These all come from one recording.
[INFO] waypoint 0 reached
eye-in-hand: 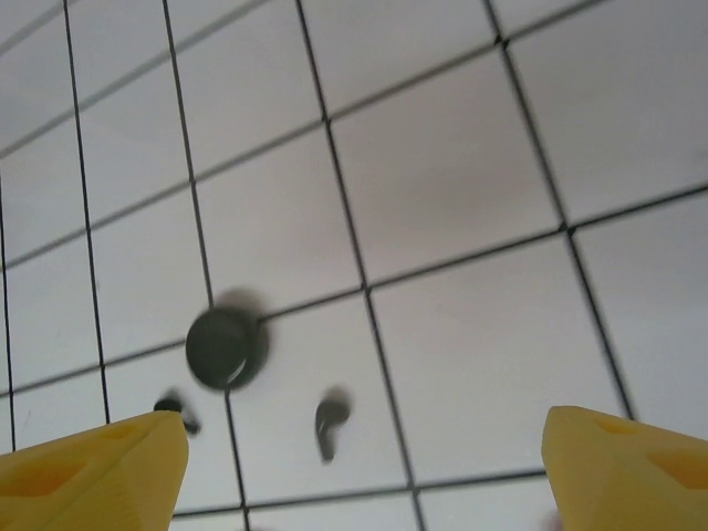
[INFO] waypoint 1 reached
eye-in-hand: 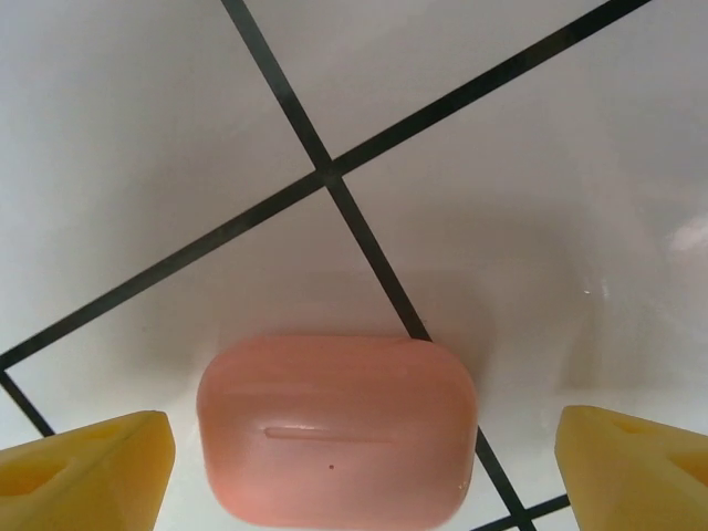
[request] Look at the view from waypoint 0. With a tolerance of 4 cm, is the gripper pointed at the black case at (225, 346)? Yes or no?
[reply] no
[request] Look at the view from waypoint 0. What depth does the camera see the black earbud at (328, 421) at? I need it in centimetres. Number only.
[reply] 22.5
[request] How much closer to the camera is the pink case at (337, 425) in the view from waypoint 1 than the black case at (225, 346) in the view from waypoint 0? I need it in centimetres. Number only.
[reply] 15.3
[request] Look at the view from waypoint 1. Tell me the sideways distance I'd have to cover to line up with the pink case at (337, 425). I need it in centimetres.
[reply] left by 0.5
